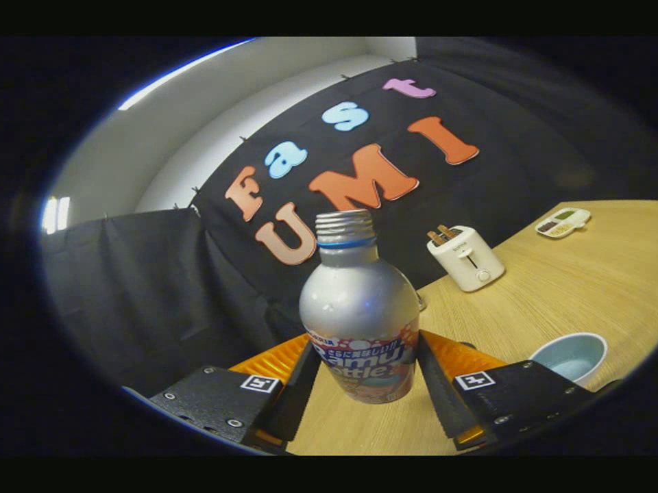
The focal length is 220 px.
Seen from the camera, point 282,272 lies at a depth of 1.3 metres.
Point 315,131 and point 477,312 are 1.1 metres apart.
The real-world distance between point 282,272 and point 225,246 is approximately 0.5 metres.
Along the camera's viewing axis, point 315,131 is 0.9 metres out.
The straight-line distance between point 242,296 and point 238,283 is 0.1 metres.
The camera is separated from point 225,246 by 1.4 metres.
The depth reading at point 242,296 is 1.3 metres.
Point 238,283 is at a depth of 1.3 metres.
